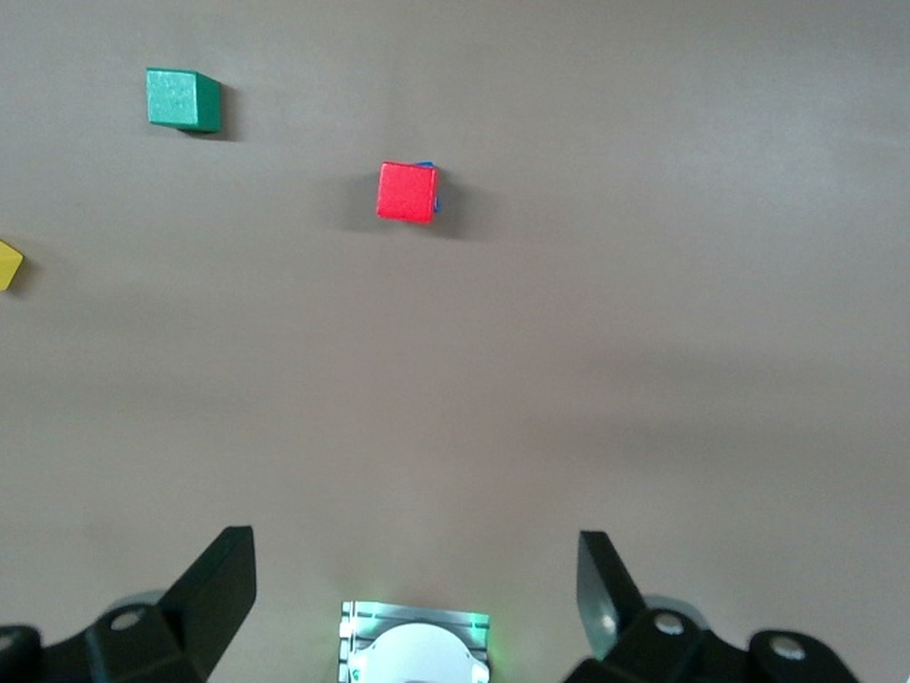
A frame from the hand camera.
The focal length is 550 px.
<question>Verify: width of the red block > 69 millimeters? Yes or no?</question>
<answer>No.</answer>
